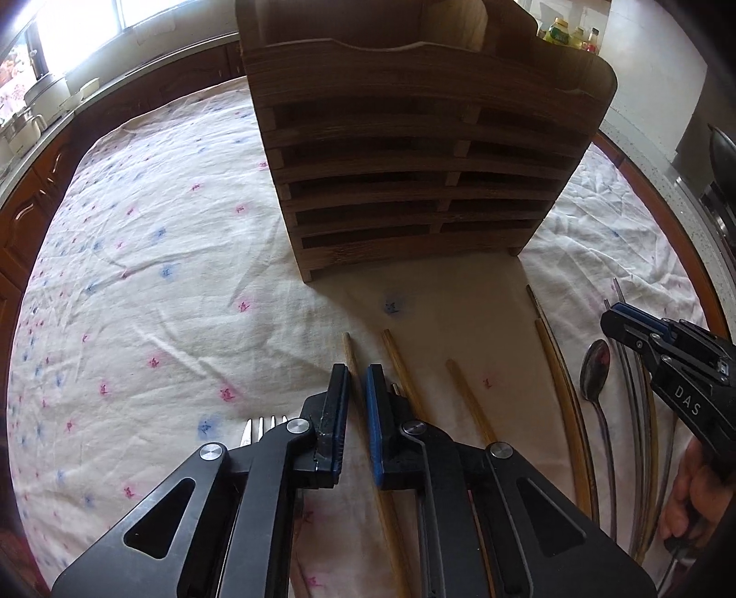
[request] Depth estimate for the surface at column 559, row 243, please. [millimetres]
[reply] About 170 millimetres.
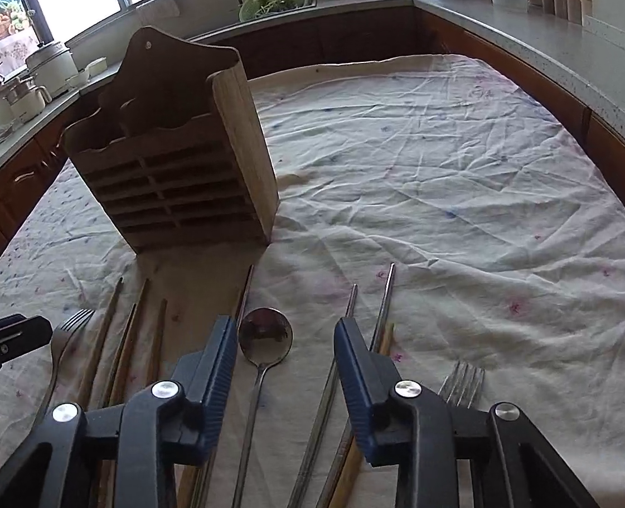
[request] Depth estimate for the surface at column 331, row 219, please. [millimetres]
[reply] About 279 millimetres.
